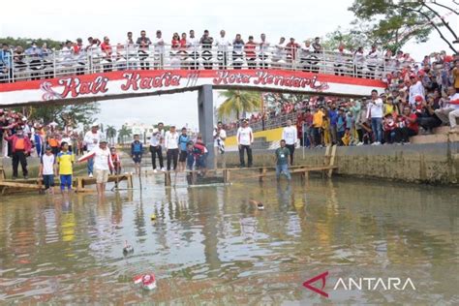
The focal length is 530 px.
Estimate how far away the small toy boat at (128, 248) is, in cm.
671.5
